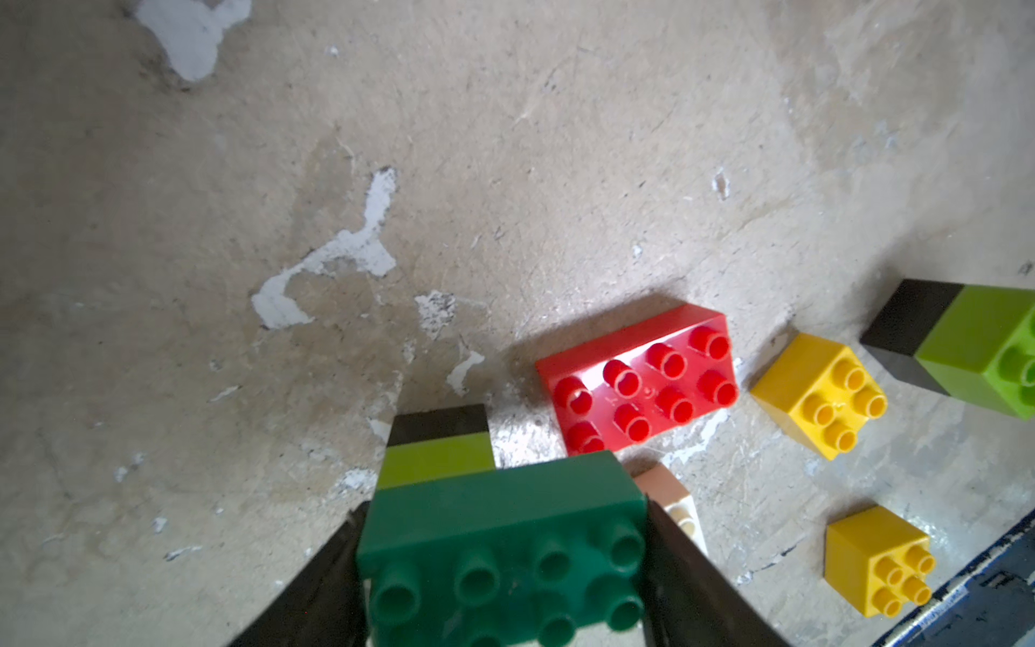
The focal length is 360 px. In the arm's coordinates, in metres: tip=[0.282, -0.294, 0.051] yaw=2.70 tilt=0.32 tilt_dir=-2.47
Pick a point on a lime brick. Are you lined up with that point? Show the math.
Lime brick: at (422, 461)
Going straight down, the gripper lands at: (513, 522)
Offset right in the image ≈ -0.024 m
Offset up in the image ≈ 0.012 m
Image right, in the arm's axes = (cos(yaw), sin(yaw)) = (cos(2.70), sin(2.70)) = (-0.904, 0.427)
Image up, in the arm's axes = (-sin(yaw), cos(yaw)) = (-0.427, -0.904)
Move = offset right × image right + offset up × image up = -0.024 × (-0.904, 0.427) + 0.012 × (-0.427, -0.904) = (0.017, -0.021) m
New position = tip + move = (0.282, -0.294) + (0.017, -0.021) = (0.299, -0.315) m
Distance to move = √(0.017² + (-0.021)²) = 0.027 m
Lined up (within 0.02 m)? 0.027 ≥ 0.02, so no
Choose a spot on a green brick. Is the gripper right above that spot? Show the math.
Green brick: at (497, 558)
Going straight down, the gripper lands at: (513, 522)
Offset right in the image ≈ -0.007 m
Offset up in the image ≈ 0.007 m, ignoring height (the point only appears below the landing spot because of the viewpoint)
Image right, in the arm's axes = (cos(yaw), sin(yaw)) = (cos(2.70), sin(2.70)) = (-0.904, 0.427)
Image up, in the arm's axes = (-sin(yaw), cos(yaw)) = (-0.427, -0.904)
Move = offset right × image right + offset up × image up = -0.007 × (-0.904, 0.427) + 0.007 × (-0.427, -0.904) = (0.003, -0.009) m
New position = tip + move = (0.282, -0.294) + (0.003, -0.009) = (0.285, -0.303) m
Distance to move = √(0.003² + (-0.009)²) = 0.009 m
Lined up (within 0.02 m)? 0.009 < 0.02, so yes
